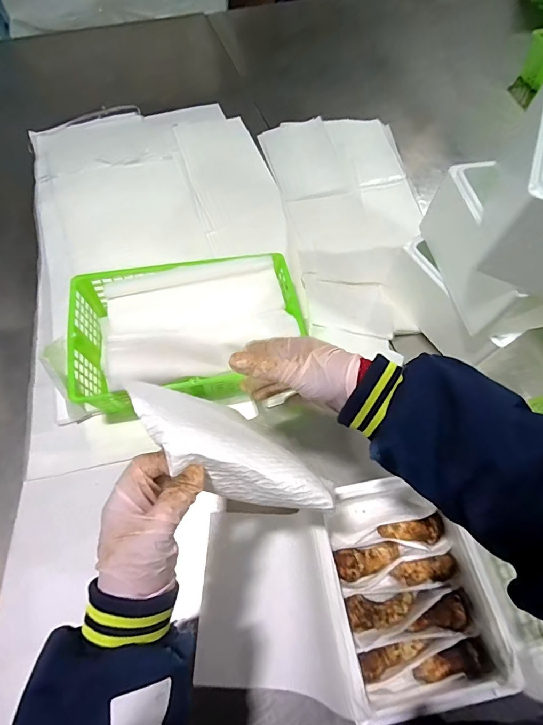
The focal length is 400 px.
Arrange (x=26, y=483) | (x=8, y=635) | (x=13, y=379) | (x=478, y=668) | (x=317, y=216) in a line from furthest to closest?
(x=317, y=216) → (x=13, y=379) → (x=26, y=483) → (x=8, y=635) → (x=478, y=668)

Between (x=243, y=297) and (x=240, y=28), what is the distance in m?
1.222

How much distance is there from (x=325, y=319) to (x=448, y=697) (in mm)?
512

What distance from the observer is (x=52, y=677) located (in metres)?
0.253

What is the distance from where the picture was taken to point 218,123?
99.6 centimetres

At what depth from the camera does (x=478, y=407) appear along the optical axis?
0.309m

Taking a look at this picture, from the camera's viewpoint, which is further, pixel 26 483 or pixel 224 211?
pixel 224 211

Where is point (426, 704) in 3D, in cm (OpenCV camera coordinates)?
(15.5, 34.1, 40.0)

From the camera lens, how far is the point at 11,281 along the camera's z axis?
2.661 feet

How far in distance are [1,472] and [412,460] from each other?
0.612 meters

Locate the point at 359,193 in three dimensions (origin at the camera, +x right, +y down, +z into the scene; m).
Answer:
(0.189, -0.365, 0.866)

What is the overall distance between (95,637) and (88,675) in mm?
21

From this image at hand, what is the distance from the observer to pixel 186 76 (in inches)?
53.40

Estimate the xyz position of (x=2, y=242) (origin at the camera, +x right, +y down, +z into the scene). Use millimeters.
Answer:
(-563, -252, 840)

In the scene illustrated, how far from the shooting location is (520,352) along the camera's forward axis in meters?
0.726

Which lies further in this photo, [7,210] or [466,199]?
[7,210]

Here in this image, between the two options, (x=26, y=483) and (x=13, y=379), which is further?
(x=13, y=379)

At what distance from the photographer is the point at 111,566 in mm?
289

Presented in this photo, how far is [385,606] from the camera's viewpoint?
1.455ft

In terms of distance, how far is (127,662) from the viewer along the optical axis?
267mm

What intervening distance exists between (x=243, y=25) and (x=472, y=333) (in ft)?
4.498

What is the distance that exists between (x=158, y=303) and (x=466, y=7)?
1345 mm

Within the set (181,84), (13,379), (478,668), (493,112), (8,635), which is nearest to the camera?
(478,668)
